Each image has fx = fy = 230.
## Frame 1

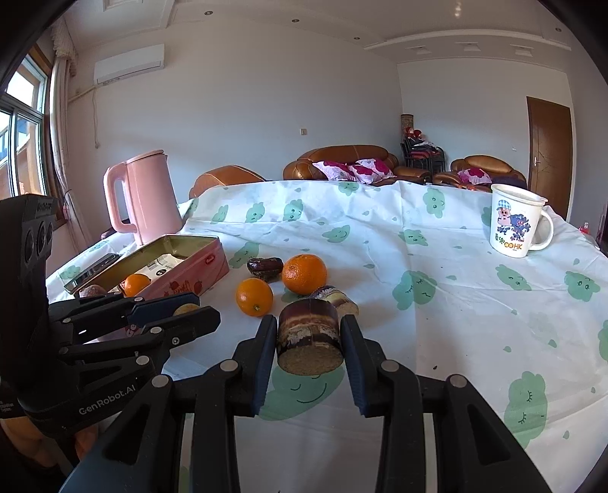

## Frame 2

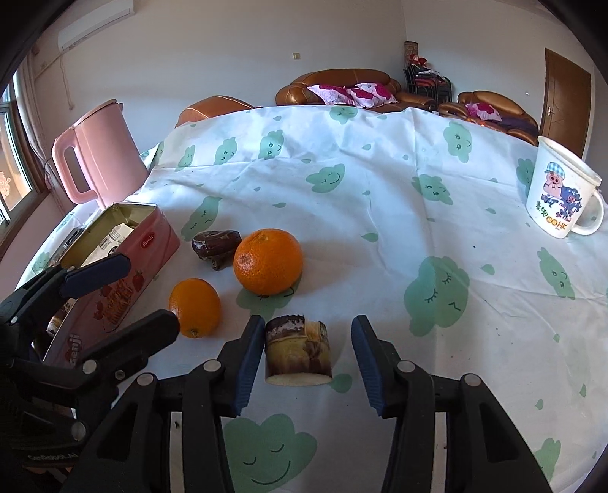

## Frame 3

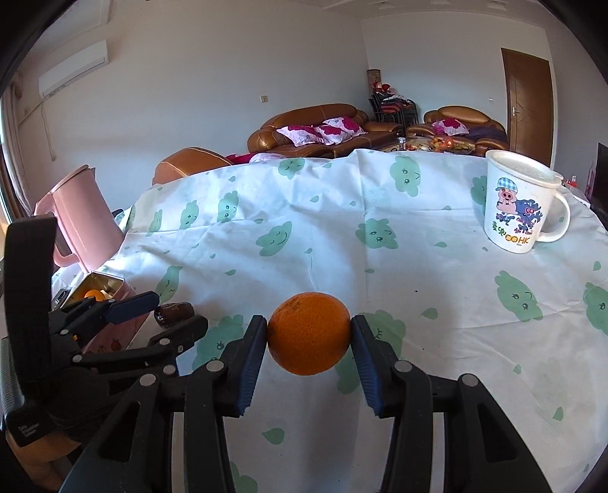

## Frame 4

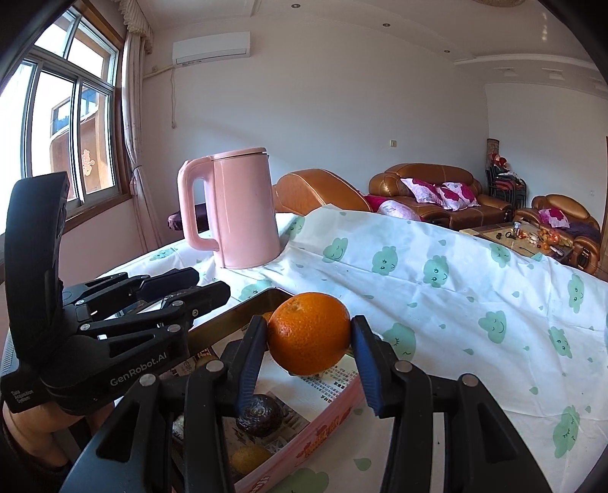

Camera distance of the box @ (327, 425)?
5.2 in.

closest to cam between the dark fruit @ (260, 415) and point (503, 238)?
The dark fruit @ (260, 415).

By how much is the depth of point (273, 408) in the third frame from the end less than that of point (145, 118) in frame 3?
58.0 in.

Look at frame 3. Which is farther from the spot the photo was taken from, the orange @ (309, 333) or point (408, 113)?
Point (408, 113).

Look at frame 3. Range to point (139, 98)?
56.4 in.

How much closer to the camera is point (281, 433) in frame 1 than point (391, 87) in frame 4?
83.0 in.

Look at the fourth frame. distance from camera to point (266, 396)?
6.3 in.

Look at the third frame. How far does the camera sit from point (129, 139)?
61.6 in.

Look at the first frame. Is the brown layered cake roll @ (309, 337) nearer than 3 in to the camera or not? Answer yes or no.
No.

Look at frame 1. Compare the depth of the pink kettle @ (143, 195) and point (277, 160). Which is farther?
Point (277, 160).

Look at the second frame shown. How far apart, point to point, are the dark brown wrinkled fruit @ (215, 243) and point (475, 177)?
12.5 in.

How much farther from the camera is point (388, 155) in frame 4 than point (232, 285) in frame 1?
91.2 in.

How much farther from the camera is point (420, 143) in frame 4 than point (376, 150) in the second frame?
92.7 in.

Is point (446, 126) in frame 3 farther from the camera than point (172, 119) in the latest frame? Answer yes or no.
Yes.

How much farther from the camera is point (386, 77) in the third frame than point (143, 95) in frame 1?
64.9 in.

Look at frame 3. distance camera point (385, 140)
104.8 in.

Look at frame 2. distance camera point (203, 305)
5.1 in.

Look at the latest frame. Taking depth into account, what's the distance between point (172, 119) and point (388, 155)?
99.5 in.

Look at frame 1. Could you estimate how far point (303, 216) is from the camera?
18.0 in.

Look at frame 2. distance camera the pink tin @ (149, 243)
6.9 in.

